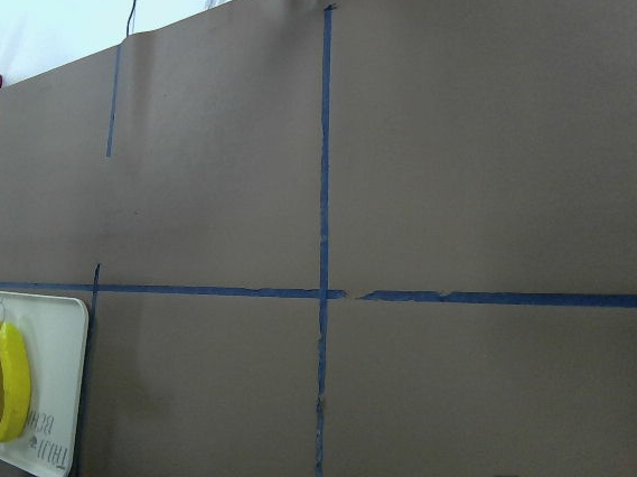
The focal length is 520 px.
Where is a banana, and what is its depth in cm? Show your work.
Pixel: (13, 354)
Endpoints: (9, 440), (17, 329)
Span in the image = sqrt((17 - 9)**2 + (440 - 329)**2) = 111 px
True span ~ 17.3 cm
Depth = focal length * true span / span in the image = 520 * 17.3 / 111 = 81.0 cm
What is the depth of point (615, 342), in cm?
40.7
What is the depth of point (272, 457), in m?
0.56
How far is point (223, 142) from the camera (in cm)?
68.7
